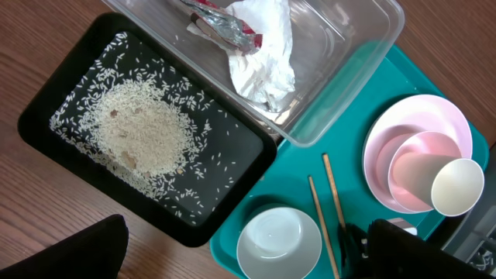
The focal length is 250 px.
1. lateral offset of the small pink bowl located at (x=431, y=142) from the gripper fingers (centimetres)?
right by 26.5
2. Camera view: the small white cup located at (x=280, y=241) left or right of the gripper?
right
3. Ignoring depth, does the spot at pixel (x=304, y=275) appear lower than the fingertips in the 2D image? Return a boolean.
True
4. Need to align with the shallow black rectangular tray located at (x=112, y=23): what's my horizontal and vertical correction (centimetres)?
left by 17.2, then up by 6.6
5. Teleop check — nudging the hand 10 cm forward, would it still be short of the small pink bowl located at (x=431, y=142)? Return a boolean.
True
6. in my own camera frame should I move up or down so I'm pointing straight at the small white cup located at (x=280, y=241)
down
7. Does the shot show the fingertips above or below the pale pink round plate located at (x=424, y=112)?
Below
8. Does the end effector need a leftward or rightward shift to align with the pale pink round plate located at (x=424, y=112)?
right
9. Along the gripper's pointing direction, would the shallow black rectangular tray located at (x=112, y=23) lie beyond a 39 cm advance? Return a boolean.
False
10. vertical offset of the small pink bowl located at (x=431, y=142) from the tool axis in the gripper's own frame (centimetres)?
down by 9.1
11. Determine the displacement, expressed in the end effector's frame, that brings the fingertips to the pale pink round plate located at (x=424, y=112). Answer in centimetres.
right by 27.2, then down by 6.0, then forward by 29.7
